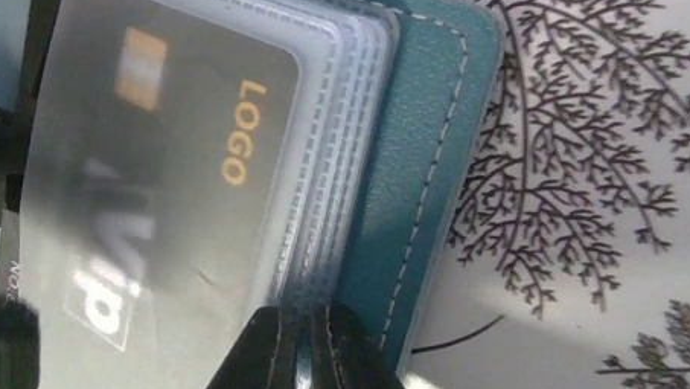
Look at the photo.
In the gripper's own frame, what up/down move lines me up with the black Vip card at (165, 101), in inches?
up: 1.2 in
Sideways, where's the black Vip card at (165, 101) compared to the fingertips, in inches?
left: 0.9 in
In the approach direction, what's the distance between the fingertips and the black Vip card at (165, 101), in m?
0.017 m
